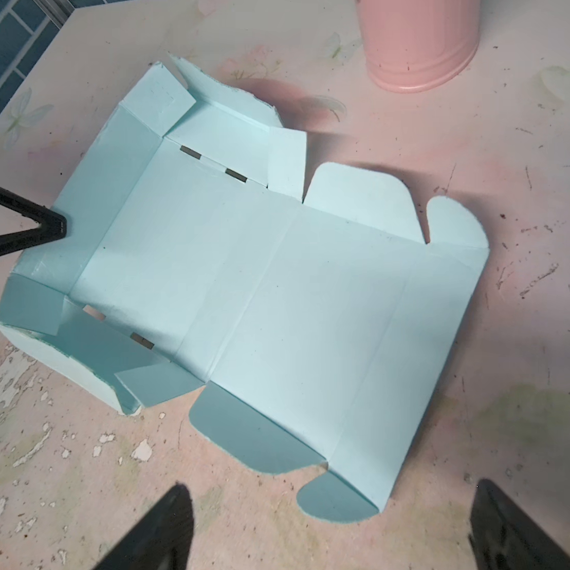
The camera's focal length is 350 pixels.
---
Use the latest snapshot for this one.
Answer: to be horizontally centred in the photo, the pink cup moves left.
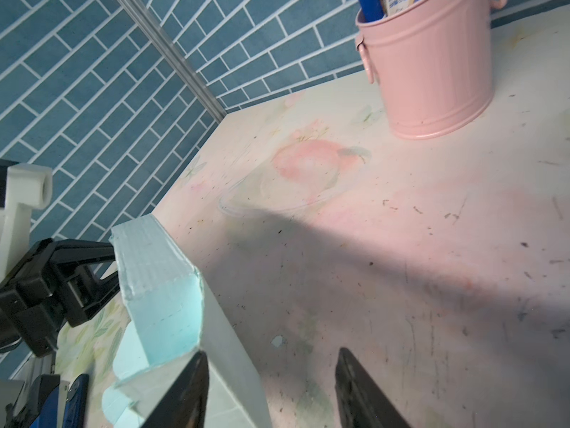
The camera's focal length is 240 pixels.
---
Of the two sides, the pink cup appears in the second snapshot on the right.
